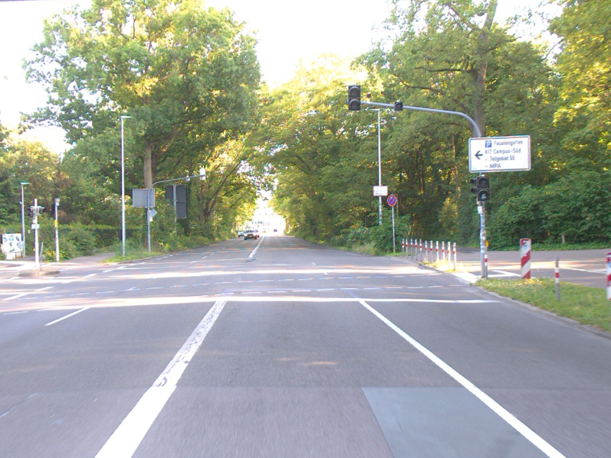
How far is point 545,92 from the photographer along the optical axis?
4379 cm

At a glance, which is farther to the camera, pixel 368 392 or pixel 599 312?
pixel 599 312

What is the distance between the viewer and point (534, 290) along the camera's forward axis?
16.5 meters

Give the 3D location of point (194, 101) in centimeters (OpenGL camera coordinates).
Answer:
(-800, 881, -5216)

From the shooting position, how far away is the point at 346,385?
23.4 ft

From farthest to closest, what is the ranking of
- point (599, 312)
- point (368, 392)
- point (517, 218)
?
point (517, 218) > point (599, 312) > point (368, 392)

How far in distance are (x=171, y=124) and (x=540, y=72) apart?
2521cm

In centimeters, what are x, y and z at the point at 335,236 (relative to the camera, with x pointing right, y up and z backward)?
(270, -65, -6560)

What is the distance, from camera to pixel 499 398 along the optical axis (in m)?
6.63

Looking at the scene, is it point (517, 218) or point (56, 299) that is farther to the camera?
point (517, 218)

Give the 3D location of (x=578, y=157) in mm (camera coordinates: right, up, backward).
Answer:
(14908, 3734, -39954)

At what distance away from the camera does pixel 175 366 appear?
813 cm

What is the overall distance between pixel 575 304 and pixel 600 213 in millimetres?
26562

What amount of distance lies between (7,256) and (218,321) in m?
35.0

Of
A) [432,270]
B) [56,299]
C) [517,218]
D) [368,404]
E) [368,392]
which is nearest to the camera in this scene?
[368,404]

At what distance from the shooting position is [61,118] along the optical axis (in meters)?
56.6

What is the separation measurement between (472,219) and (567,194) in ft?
29.7

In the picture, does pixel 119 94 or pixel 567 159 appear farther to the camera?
pixel 119 94

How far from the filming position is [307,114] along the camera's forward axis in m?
73.7

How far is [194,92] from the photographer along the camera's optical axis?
167 ft

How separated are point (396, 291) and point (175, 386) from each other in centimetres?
1181

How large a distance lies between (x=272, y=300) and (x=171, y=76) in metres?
41.5

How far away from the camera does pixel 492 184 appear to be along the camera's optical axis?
45196 mm
